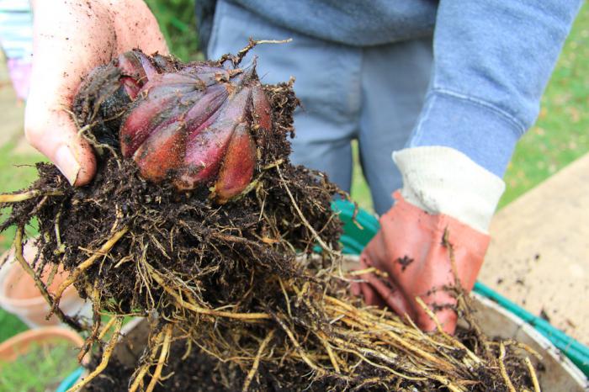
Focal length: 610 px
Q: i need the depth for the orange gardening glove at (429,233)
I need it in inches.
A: 22 inches
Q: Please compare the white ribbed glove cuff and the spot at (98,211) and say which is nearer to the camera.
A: the spot at (98,211)
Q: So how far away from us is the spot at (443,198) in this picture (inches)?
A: 21 inches
